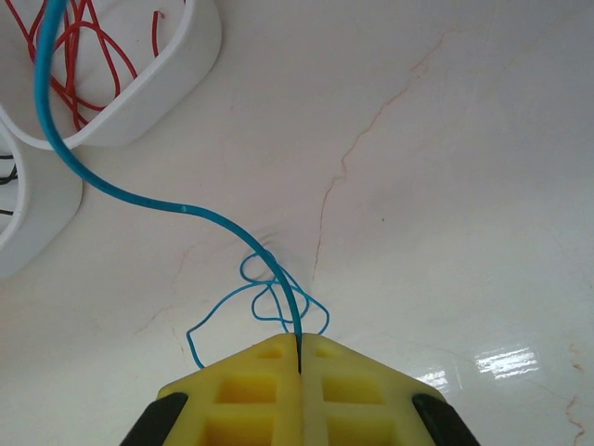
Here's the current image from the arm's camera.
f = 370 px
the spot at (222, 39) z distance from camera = 0.267 m.
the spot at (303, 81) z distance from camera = 0.255 m.
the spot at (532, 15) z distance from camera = 0.220 m.
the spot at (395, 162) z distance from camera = 0.243 m.
